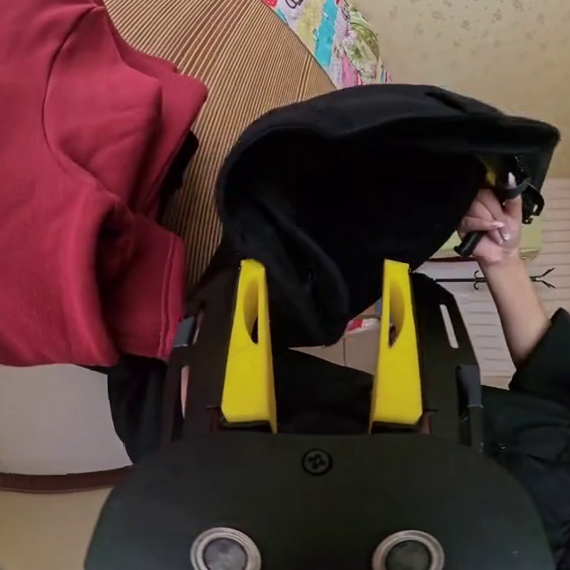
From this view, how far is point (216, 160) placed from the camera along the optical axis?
388 mm

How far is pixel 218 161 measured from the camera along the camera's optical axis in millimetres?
392

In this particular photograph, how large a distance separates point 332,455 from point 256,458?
0.056 feet

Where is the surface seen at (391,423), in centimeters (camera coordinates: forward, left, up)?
(5.9, -2.7, -3.8)

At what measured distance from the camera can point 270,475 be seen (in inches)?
1.86

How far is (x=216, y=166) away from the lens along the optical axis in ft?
1.280

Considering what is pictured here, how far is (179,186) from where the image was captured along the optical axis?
32.1cm

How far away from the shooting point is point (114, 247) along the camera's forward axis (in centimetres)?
14.4

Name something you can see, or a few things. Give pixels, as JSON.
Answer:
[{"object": "striped mat", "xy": [209, 31]}, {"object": "black pants", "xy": [343, 203]}]

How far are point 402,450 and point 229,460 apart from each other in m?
0.039

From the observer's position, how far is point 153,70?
186 mm

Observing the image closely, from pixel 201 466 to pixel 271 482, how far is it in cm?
1.7

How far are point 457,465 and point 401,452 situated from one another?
0.55 inches

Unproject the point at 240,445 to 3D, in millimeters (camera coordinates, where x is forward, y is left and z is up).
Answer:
(53, 12, -38)

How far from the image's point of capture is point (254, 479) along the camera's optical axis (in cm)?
4.7
